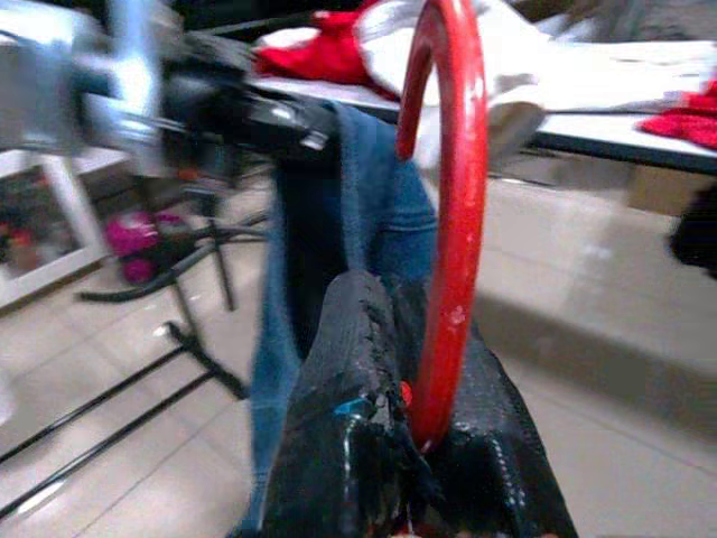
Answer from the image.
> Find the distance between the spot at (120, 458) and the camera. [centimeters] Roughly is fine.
around 99 cm
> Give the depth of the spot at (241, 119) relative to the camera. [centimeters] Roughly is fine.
around 22 cm
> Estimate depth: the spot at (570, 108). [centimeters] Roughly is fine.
around 61 cm
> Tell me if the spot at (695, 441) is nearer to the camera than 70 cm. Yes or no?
no
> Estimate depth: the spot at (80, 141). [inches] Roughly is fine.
around 8 in
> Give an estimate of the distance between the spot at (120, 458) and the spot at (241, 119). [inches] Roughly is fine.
around 41 in
